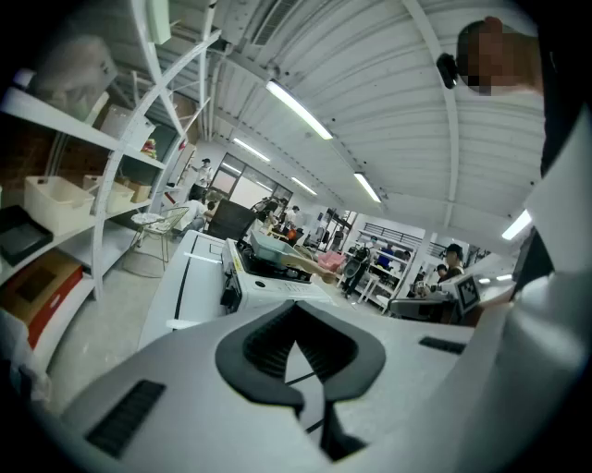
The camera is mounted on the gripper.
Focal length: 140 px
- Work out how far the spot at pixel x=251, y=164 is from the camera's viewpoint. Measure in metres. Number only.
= 4.45
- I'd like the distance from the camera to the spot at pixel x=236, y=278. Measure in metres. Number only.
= 0.27
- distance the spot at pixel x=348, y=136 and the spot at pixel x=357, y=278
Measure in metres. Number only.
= 3.02
